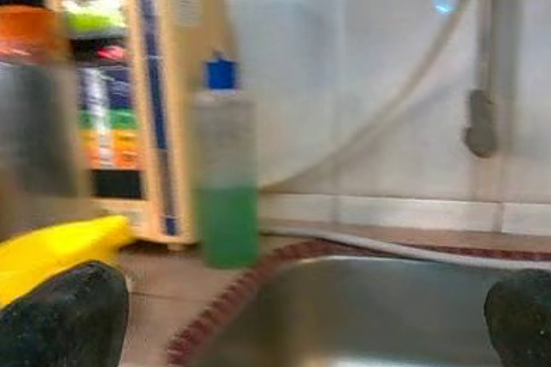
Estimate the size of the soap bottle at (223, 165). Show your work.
True size ≈ 20.0 cm
Opposite edges: (218, 55), (229, 267)
Size in the image = √((229 - 218)² + (267 - 55)²) = 212 px
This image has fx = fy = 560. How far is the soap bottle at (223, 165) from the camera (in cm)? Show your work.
Distance = focal length · true size / size in the image = 560 · 20.0 / 212 = 52.8 cm
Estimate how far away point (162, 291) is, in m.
0.506
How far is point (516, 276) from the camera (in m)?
0.097
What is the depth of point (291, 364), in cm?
60.3
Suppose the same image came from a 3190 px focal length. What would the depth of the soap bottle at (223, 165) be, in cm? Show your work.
Distance = focal length · true size / size in the image = 3190 · 20.0 / 212 = 300.9 cm
